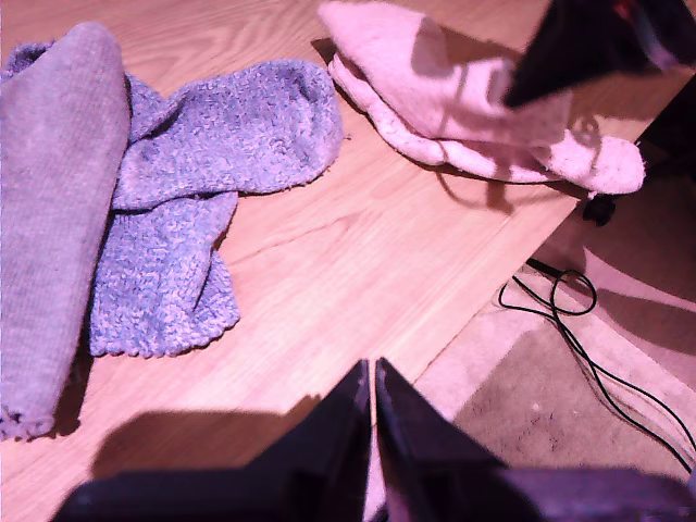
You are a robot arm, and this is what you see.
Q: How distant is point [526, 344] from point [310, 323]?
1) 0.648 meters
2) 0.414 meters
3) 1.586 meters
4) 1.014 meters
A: 4)
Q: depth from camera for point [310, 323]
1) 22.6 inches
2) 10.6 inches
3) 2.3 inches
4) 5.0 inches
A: 2)
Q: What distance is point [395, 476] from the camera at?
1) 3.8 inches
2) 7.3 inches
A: 1)
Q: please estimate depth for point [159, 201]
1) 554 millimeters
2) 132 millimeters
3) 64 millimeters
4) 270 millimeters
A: 4)
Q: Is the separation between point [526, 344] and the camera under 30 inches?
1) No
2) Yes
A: 1)
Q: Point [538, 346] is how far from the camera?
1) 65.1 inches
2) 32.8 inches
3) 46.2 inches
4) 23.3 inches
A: 3)
